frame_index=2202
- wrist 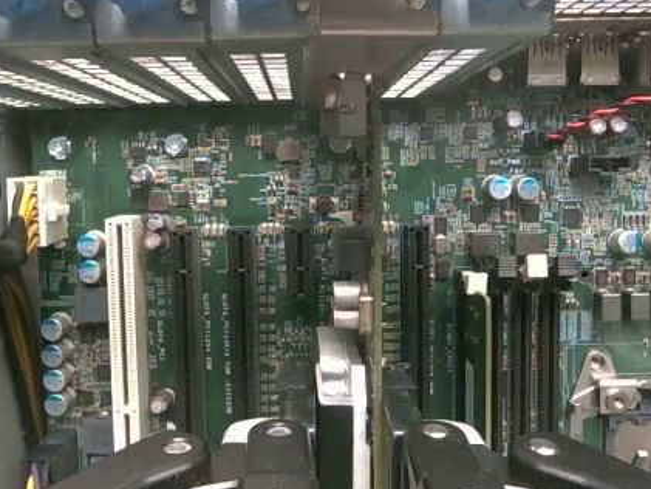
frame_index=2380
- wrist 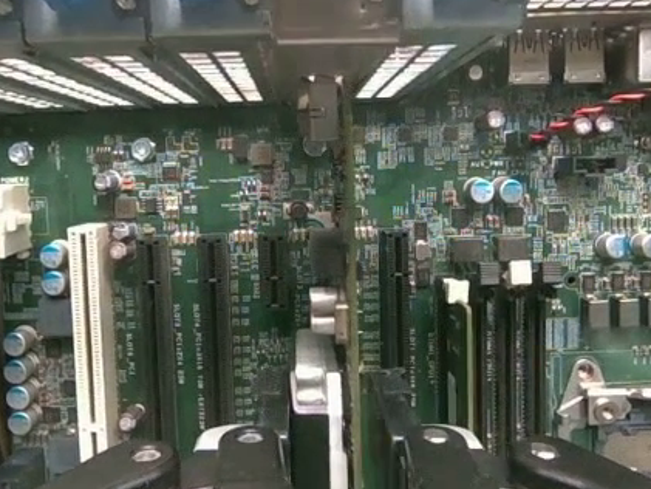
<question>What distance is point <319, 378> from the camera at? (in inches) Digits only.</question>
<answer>5.7</answer>
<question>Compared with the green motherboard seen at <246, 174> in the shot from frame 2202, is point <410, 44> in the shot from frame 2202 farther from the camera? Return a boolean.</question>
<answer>false</answer>
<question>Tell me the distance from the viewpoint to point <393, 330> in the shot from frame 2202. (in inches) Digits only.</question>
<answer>8.7</answer>
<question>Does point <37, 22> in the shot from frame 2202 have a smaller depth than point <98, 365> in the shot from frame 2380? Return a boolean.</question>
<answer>true</answer>
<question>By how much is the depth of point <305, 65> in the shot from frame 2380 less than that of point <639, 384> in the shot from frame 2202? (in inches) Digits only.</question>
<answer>4.0</answer>
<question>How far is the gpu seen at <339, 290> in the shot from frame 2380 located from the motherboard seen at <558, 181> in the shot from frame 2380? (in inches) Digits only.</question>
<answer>3.9</answer>
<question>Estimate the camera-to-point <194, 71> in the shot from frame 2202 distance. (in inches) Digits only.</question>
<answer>5.5</answer>
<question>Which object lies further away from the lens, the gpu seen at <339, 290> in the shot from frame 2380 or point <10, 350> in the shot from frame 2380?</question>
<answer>point <10, 350> in the shot from frame 2380</answer>
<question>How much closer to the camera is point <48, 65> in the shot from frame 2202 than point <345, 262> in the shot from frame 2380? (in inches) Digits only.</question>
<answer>1.2</answer>
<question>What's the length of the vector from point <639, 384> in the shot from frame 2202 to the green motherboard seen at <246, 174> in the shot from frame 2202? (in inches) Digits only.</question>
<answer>6.3</answer>
